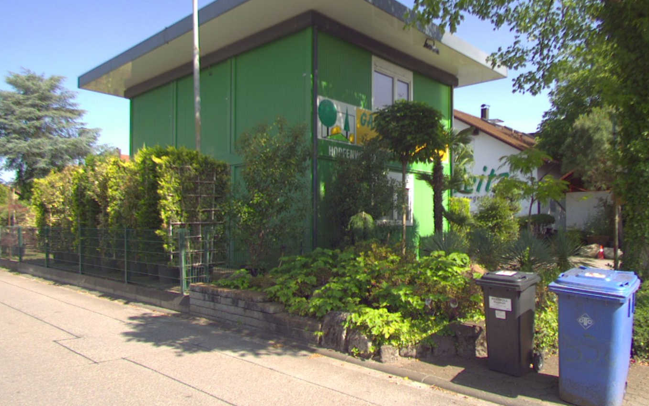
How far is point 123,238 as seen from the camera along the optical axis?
34.0ft

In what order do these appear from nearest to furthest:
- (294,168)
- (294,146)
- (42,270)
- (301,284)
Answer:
(301,284) < (294,168) < (294,146) < (42,270)

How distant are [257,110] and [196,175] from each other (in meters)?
3.47

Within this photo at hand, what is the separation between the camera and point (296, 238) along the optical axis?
8.69m

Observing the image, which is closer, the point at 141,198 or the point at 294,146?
the point at 294,146

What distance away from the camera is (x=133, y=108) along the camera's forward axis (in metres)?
16.7

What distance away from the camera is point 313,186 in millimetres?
10224

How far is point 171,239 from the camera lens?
8.45 m

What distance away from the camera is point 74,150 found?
53.0 m

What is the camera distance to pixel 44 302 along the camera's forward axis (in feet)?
30.6

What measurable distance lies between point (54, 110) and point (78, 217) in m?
52.7

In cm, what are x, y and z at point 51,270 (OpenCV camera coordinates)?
(-712, 172, 1280)

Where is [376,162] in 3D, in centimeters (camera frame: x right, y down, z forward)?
(112, -84, 1023)

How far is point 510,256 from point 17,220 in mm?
16949

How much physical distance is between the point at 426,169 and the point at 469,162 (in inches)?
136

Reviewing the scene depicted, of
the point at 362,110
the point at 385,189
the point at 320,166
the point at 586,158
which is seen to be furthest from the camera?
the point at 586,158

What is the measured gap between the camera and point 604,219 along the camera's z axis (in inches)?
730

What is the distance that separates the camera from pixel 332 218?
10.6m

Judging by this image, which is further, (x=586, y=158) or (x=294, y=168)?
(x=586, y=158)

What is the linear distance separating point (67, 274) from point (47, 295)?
5.68 ft

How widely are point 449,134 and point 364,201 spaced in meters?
2.86

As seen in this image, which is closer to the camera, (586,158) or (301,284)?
(301,284)

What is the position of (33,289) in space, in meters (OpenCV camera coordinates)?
(-6.67, 1.94, 11.25)
